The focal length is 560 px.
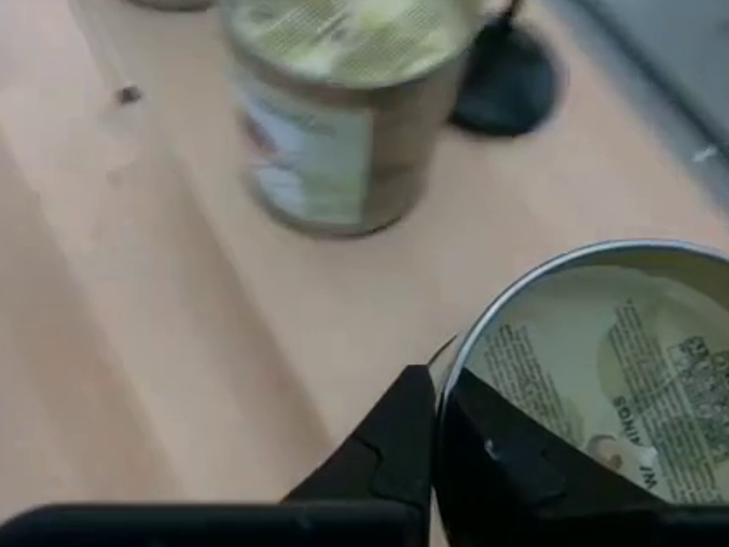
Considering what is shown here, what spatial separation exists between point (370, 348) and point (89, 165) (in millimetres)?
230

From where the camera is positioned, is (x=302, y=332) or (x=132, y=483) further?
(x=302, y=332)

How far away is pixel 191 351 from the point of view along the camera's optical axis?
13.74 inches

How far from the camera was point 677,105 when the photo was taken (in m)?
1.583

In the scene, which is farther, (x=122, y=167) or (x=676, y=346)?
(x=122, y=167)

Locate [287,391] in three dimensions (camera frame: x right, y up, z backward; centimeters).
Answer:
(-4.7, -7.2, -34.5)

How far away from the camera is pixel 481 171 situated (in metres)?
0.317

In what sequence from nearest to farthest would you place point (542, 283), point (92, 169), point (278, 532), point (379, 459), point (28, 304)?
point (278, 532)
point (379, 459)
point (542, 283)
point (28, 304)
point (92, 169)

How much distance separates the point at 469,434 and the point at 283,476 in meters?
0.272

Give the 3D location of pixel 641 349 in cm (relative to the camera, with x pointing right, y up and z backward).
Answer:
(6.6, -1.8, -13.2)

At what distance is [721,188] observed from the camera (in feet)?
4.842

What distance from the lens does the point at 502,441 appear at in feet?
0.237

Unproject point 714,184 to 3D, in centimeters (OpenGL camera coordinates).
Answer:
(92.3, 23.3, -147.6)

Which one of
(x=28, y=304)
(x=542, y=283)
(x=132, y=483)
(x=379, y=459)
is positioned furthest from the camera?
(x=28, y=304)

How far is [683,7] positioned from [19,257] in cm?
201.0

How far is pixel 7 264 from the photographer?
359 millimetres

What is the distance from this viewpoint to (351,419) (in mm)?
342

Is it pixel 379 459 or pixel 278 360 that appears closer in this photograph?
pixel 379 459

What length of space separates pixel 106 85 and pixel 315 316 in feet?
0.766

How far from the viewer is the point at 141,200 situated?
38.6 cm

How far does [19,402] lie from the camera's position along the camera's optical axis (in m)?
0.328

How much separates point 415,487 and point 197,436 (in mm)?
297

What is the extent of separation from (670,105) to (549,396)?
174.1cm
